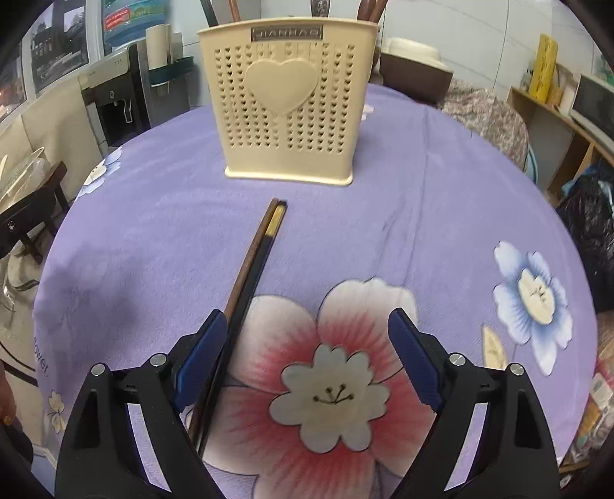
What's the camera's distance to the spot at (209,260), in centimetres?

around 16.4 cm

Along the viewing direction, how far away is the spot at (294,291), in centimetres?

around 15.1 cm

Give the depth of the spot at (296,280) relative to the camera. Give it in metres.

around 0.157 m

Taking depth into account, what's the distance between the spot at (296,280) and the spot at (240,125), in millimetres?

around 144 mm

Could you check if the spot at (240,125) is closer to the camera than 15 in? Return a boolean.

true

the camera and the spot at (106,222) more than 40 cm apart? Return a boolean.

false

